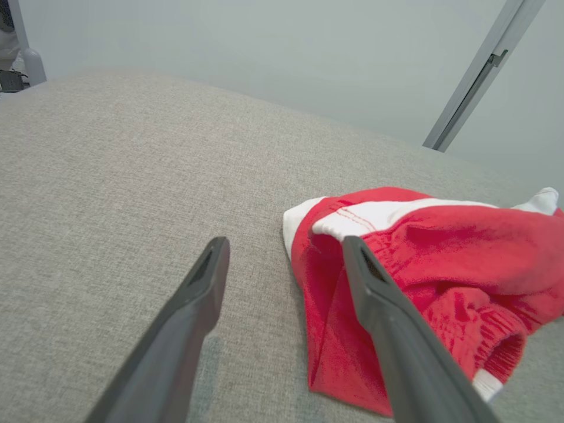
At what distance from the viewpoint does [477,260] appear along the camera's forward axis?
14.4 cm

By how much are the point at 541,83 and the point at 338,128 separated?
552mm

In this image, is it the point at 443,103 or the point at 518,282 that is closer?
the point at 518,282

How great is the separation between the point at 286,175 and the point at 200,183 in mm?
74

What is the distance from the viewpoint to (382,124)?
2.258ft

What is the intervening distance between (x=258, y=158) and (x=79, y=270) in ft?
0.53

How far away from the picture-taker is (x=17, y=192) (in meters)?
0.19

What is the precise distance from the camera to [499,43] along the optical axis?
568 mm

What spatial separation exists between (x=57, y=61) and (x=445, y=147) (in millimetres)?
969

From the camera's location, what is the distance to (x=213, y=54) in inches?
25.34

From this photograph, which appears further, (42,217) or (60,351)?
(42,217)

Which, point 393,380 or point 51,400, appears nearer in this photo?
point 393,380

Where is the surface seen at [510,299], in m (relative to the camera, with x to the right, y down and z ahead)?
(0.139, 0.054, 0.165)

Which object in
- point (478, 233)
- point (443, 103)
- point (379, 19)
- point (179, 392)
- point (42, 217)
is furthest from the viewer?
point (443, 103)

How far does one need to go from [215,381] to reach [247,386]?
0.049 feet

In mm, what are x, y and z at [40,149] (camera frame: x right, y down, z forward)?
(-185, -48, 223)

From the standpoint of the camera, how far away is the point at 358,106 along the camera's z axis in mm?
672

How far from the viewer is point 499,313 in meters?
0.14

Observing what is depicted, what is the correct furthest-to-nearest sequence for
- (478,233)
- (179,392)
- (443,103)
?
1. (443,103)
2. (478,233)
3. (179,392)

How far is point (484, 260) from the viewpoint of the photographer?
144 millimetres

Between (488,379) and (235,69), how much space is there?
0.69m

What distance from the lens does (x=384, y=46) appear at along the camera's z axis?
59.2 centimetres

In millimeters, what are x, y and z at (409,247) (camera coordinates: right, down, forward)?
(62, 18, 137)
